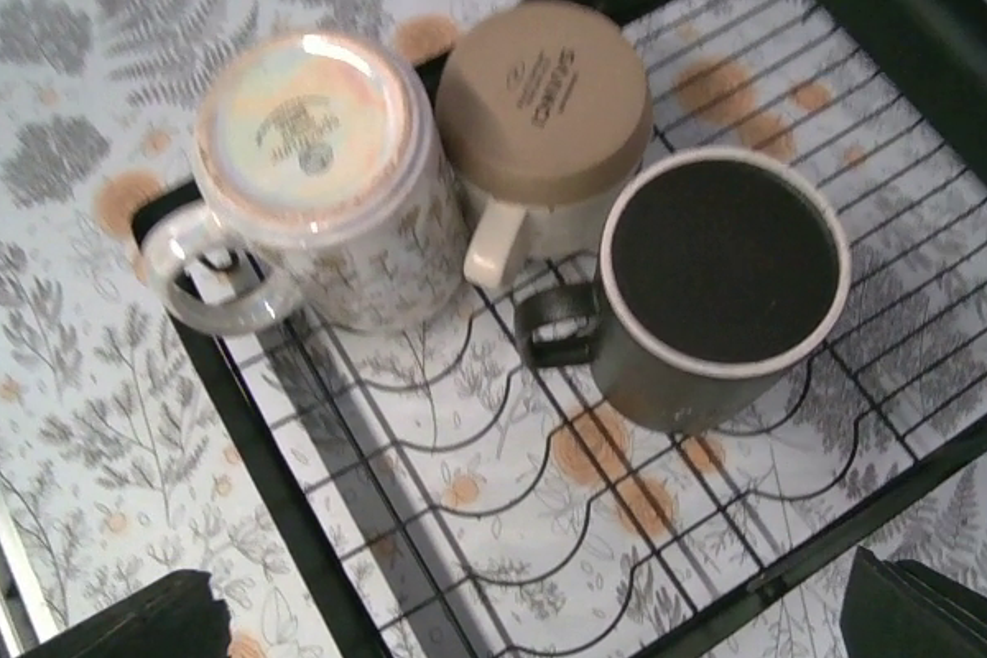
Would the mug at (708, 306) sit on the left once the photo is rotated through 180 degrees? yes
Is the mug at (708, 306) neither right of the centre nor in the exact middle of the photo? no
